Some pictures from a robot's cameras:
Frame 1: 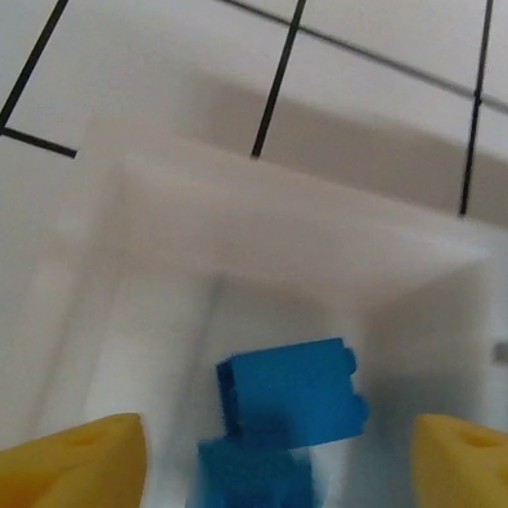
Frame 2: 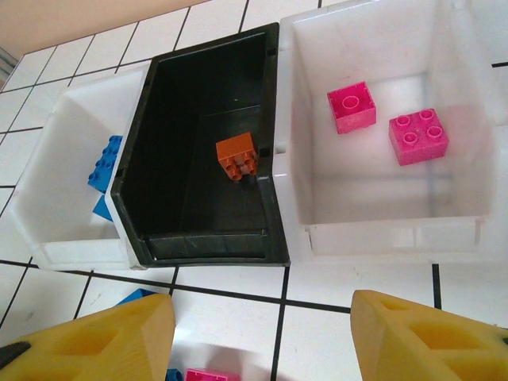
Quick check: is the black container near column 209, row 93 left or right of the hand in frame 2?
left
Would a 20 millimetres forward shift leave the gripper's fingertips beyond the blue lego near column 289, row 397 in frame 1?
no
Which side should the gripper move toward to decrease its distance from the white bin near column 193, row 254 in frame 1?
left
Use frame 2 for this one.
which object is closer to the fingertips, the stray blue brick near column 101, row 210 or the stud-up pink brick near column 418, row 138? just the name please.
the stud-up pink brick
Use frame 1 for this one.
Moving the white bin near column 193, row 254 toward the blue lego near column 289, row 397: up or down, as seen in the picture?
down
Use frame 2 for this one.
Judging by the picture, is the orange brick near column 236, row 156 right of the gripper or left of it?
left
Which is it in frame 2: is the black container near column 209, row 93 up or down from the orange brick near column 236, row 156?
up
